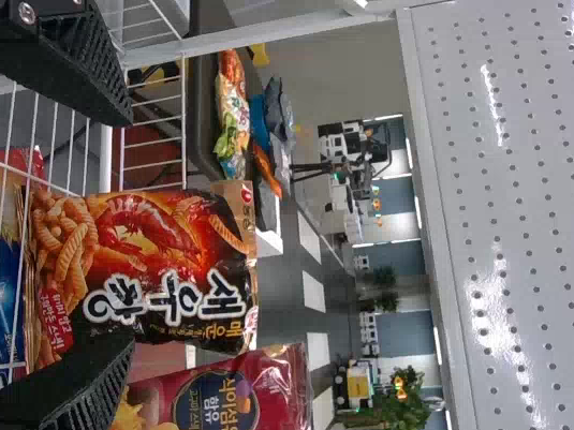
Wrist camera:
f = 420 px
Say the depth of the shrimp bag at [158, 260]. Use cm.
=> about 34.5 centimetres
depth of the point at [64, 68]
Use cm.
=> about 10.8 centimetres
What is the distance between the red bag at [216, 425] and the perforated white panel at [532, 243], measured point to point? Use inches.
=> about 11.9 inches
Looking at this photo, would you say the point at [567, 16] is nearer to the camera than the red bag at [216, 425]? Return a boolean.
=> false
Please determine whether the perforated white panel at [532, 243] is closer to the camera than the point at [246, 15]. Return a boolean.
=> true
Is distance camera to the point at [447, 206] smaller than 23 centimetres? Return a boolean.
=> false
